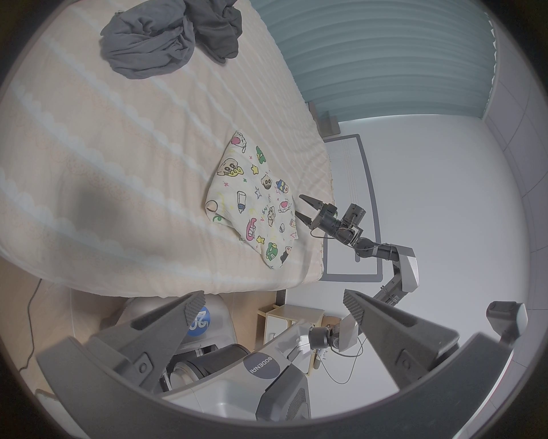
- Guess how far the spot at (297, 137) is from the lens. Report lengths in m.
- 0.730 m
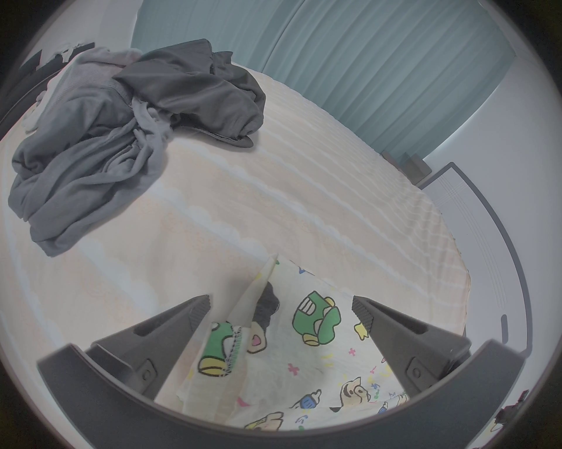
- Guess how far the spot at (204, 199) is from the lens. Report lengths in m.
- 0.137 m
